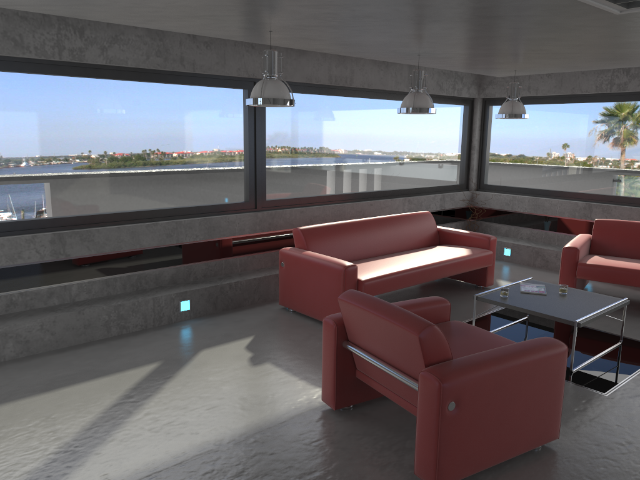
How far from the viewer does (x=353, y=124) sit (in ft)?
24.1

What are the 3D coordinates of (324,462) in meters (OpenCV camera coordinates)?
(0.02, 1.29, 3.21)

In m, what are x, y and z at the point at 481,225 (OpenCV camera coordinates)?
(2.65, -0.23, 9.09)

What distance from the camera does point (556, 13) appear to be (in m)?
3.53

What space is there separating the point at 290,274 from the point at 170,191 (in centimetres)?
152

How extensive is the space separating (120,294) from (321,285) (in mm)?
1963

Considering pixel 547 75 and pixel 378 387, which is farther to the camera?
pixel 547 75

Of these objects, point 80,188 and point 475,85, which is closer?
point 80,188

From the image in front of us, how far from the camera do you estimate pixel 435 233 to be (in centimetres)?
721

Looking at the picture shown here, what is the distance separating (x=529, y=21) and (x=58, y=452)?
408 centimetres

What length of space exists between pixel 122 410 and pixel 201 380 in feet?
2.12

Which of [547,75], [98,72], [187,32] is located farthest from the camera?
[547,75]

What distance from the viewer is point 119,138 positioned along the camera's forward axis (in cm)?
535

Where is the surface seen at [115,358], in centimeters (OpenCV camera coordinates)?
(-171, 99, 463)

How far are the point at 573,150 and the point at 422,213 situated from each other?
2649mm

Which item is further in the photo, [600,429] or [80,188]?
[80,188]

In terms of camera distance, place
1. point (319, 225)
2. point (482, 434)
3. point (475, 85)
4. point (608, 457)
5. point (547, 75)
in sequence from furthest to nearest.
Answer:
point (475, 85), point (547, 75), point (319, 225), point (608, 457), point (482, 434)

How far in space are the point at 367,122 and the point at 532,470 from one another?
208 inches

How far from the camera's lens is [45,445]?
334 cm

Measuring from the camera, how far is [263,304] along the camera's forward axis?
6.13 metres

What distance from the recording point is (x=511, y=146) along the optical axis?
8.73m

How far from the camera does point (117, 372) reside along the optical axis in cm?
436

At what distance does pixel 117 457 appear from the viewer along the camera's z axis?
127 inches
